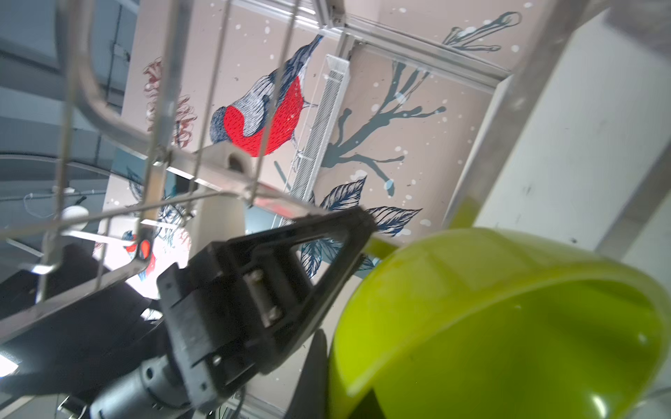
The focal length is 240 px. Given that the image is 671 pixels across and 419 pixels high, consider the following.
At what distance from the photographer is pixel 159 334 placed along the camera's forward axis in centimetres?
14.6

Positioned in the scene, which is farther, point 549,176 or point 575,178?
point 549,176

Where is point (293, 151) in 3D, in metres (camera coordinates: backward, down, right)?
(-0.642, -0.139, -0.112)

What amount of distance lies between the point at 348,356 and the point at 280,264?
8.3cm

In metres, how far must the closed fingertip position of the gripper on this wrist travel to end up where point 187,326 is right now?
0.067

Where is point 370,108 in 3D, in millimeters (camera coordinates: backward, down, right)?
(-601, -233, 91)

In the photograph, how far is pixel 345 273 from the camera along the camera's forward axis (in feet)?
0.423

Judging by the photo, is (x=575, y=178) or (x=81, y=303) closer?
(x=81, y=303)

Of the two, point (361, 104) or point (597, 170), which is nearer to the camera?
point (597, 170)

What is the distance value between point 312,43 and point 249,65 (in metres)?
0.178

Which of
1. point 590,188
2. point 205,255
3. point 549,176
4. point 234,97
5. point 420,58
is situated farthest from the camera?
point 234,97

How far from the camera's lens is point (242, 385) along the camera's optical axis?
0.112 m

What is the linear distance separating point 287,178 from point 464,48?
499 millimetres

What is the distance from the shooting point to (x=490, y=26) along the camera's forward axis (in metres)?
0.429

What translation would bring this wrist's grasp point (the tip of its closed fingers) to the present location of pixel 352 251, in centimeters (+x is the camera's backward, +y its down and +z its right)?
(-3.5, -2.7, 1.1)

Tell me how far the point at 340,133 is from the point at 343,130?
0.011 meters

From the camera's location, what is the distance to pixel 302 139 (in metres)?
0.633

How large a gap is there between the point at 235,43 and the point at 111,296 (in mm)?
676

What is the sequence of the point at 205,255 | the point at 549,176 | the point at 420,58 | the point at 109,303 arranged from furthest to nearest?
the point at 420,58 → the point at 549,176 → the point at 109,303 → the point at 205,255

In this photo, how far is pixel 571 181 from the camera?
0.245 meters

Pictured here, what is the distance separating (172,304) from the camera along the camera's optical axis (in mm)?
111

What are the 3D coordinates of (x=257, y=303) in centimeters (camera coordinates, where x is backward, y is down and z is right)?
(-12.3, 4.8, -4.0)

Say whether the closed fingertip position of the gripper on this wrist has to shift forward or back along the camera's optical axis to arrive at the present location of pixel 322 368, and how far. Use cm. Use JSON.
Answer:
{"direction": "back", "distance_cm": 2.2}

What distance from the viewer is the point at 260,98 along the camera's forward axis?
636 mm

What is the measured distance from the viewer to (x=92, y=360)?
0.131 meters

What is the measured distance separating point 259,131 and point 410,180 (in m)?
0.425

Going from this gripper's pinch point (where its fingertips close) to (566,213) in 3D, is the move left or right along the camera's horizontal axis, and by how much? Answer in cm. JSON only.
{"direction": "right", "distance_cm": 23.6}
